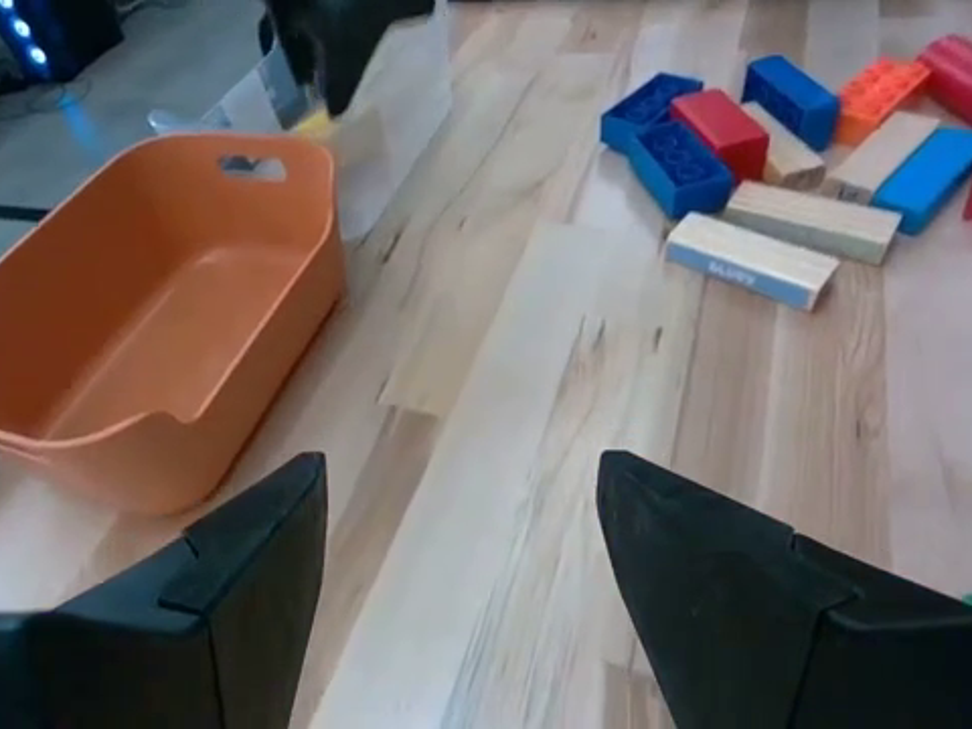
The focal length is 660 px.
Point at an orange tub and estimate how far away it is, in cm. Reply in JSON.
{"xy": [114, 351], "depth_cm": 37.8}
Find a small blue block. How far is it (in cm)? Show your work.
Location: (928, 179)
Edges: (912, 154), (953, 192)
Size in pixels = √((953 − 912)² + (192 − 154)²) = 56 px
Real size ≈ 2.8 cm
Distance from the camera = focal length × real size ÷ size in pixels = 660 × 2.8 ÷ 56 = 33.0 cm
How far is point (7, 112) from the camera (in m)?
2.876
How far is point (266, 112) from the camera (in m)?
0.484
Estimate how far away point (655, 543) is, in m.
0.086
